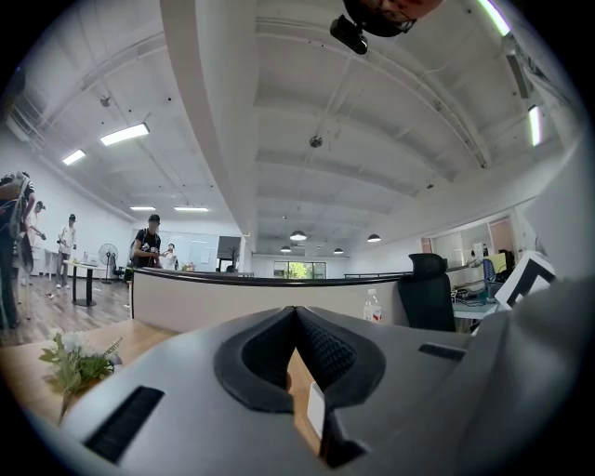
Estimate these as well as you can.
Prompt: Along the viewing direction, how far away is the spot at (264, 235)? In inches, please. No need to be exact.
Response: 229 inches or so.

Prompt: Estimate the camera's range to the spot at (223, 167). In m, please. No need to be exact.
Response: About 1.36 meters from the camera.

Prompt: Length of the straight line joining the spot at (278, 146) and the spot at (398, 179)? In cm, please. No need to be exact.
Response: 329 centimeters

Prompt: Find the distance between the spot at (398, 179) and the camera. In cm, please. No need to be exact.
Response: Maybe 318 centimeters.

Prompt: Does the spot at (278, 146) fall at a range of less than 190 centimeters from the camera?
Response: no

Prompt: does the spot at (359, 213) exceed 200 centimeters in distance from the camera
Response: yes

